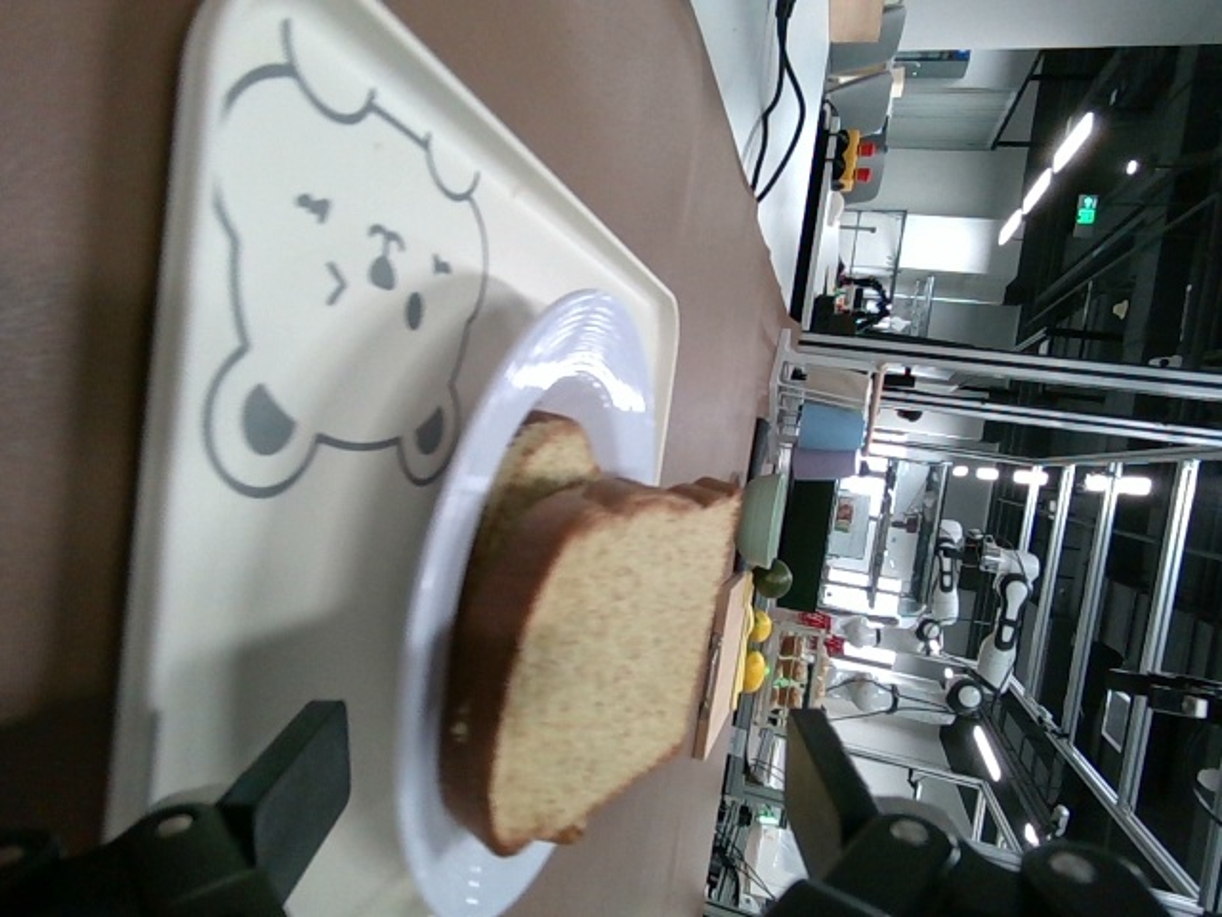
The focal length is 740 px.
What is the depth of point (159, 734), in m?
0.15
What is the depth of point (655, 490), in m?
0.24
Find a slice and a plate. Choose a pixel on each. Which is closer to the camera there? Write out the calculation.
Slice: at (569, 698), depth ≈ 21.6 cm
Plate: at (579, 363), depth ≈ 27.0 cm
Compare the depths: 21.6 < 27.0
Closer to the camera: slice
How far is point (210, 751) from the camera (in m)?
0.16
